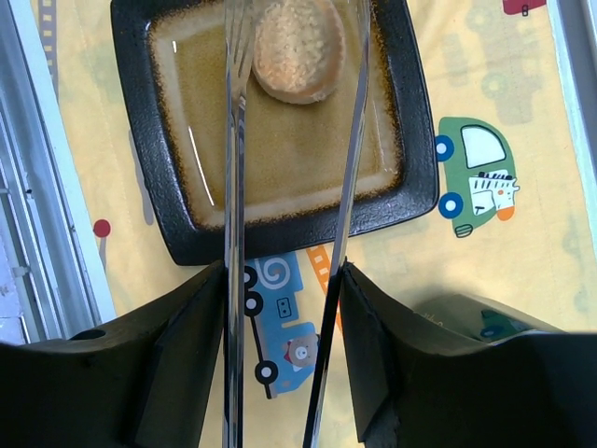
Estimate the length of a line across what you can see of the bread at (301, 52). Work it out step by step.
Physical span ≈ 6.2 cm
Edges: (254, 52), (344, 52)
Span in pixels = 344 - 254 = 90 px
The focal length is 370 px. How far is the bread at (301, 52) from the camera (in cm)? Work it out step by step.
Depth = focal length × physical span / span in pixels = 370 × 6.2 / 90 = 25.5 cm
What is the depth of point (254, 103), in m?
0.263
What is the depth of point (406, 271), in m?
0.274
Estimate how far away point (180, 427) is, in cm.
8.9
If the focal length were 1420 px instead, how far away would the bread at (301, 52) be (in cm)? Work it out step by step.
Depth = focal length × physical span / span in pixels = 1420 × 6.2 / 90 = 97.8 cm
